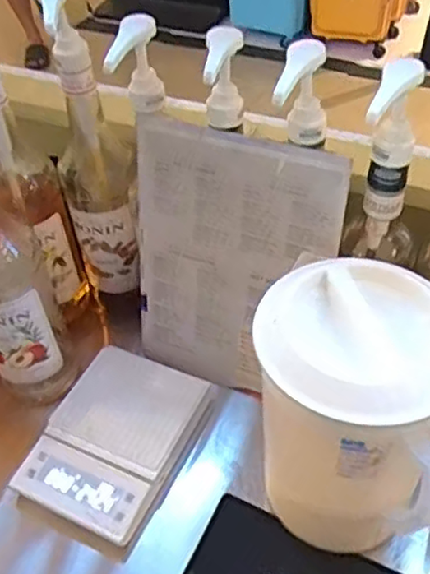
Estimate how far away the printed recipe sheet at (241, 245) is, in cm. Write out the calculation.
Endpoints: (243, 135), (243, 388)
Real span ≈ 25.3 cm
Span in pixels = 388 - 135 = 253 px
Focal length ≈ 630 px
Distance from the camera = focal length · real span / span in pixels = 630 · 25.3 / 253 = 63.0 cm
